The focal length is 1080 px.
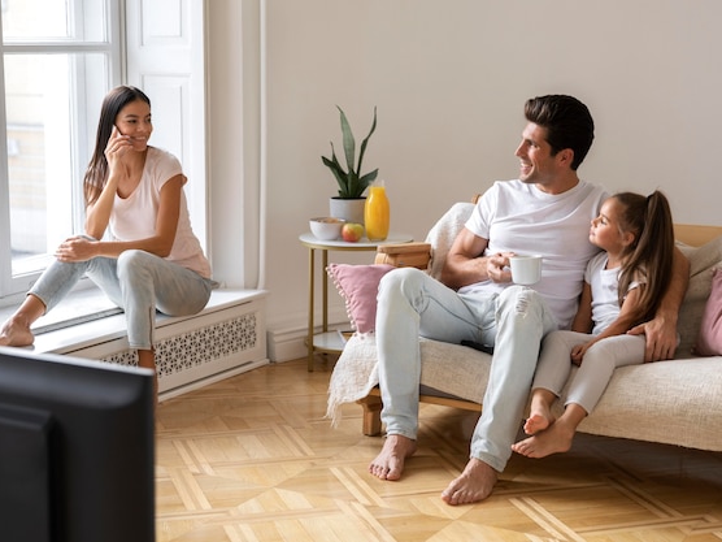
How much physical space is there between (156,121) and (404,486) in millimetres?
1924

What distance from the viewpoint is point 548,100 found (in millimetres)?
3427

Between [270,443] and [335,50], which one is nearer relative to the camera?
[270,443]

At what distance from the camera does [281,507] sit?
2.99m

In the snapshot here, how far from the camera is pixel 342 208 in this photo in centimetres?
424

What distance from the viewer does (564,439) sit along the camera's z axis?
9.89 feet

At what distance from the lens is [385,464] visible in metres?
3.23

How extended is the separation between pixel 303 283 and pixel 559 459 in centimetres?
156

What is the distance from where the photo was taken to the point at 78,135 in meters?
4.26

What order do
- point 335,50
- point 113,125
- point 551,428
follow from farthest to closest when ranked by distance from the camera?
point 335,50, point 113,125, point 551,428

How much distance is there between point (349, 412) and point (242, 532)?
1043mm

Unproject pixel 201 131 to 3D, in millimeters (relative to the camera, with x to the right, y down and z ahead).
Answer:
(-616, -538, 4173)

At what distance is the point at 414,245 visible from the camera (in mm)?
3721

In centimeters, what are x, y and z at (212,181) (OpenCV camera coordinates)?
(-59, -36, 427)

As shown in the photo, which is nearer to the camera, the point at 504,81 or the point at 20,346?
the point at 20,346

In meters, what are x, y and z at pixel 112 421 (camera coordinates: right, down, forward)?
(-0.15, 0.09, 0.64)

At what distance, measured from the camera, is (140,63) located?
429 centimetres

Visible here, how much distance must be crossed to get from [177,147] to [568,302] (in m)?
1.71

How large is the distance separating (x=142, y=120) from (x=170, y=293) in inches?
23.5

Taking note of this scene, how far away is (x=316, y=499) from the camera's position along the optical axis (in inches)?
120

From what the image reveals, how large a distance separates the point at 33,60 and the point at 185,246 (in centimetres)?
93

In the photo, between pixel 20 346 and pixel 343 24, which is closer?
pixel 20 346

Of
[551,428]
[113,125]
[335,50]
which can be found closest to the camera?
[551,428]
